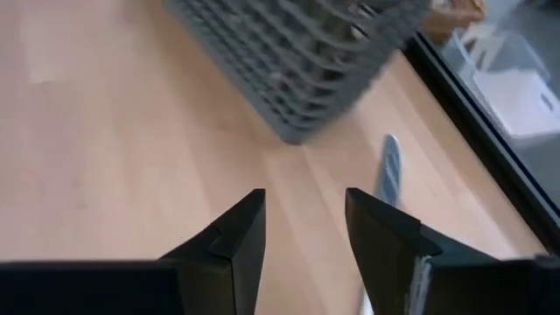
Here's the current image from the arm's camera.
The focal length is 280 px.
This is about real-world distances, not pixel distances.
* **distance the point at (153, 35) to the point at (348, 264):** 248 millimeters
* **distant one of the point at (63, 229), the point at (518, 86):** the point at (518, 86)
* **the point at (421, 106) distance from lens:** 274 millimeters
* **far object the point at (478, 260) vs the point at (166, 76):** the point at (166, 76)
